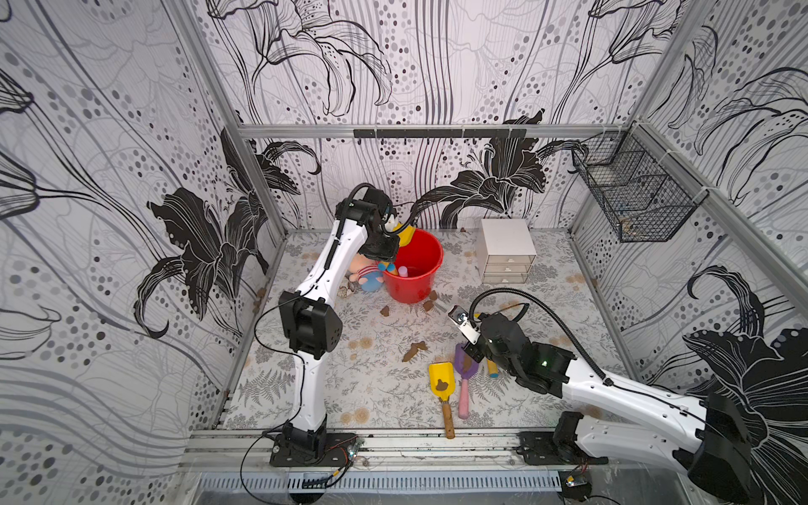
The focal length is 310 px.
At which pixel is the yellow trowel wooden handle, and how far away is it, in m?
(442, 375), 0.863 m
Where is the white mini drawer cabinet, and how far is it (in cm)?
(507, 252), 97.3 cm
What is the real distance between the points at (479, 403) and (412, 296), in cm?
37.1
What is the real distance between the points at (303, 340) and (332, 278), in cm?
13.3
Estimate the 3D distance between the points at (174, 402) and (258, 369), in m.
0.199
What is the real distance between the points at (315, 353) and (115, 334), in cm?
38.1
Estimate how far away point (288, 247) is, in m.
1.187
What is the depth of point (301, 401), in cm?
61.9
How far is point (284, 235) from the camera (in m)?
1.254
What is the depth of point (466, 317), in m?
0.635
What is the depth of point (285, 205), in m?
1.176
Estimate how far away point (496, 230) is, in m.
1.041
